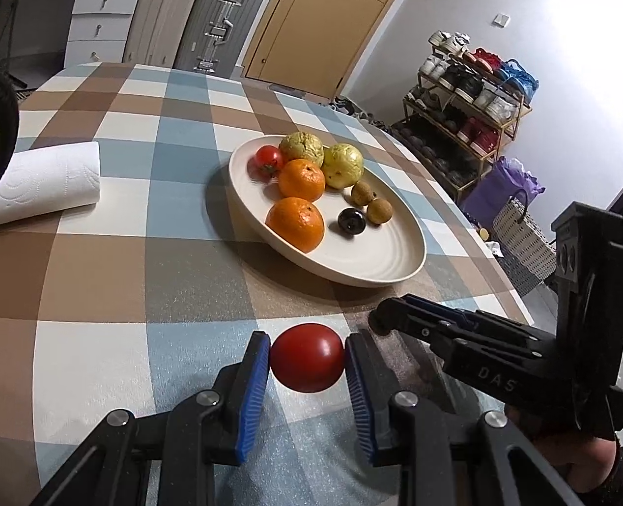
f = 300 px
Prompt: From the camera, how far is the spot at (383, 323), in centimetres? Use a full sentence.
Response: The spot at (383, 323) appears at a camera distance of 21 centimetres.

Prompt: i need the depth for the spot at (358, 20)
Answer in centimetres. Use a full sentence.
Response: The estimated depth of the spot at (358, 20) from the camera is 193 centimetres.

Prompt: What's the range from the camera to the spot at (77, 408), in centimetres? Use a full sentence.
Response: From where the picture was taken, the spot at (77, 408) is about 9 centimetres away.

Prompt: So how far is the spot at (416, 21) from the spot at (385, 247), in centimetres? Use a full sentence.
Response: In the real scene, the spot at (416, 21) and the spot at (385, 247) are separated by 251 centimetres, point to point.

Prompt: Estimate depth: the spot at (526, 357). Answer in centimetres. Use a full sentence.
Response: From where the picture was taken, the spot at (526, 357) is about 13 centimetres away.

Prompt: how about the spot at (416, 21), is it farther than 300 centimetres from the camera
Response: no

